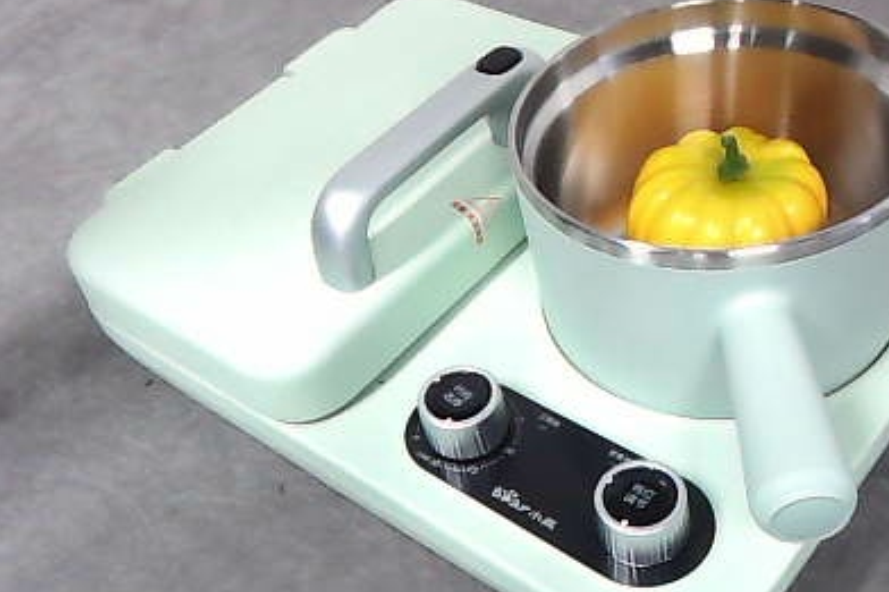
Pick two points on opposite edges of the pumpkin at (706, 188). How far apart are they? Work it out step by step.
Actual size ~ 7.6 cm
Opposite edges: (633, 188), (826, 188)
Size in pixels = 826 - 633 = 193 px
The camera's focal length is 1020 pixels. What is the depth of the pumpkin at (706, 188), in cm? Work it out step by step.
Distance = focal length * actual size / size in pixels = 1020 * 7.6 / 193 = 40.2 cm
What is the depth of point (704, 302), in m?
0.345
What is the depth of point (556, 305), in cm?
40.4
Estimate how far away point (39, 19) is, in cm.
79.0
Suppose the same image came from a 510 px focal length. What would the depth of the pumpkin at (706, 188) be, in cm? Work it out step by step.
Distance = focal length * actual size / size in pixels = 510 * 7.6 / 193 = 20.1 cm
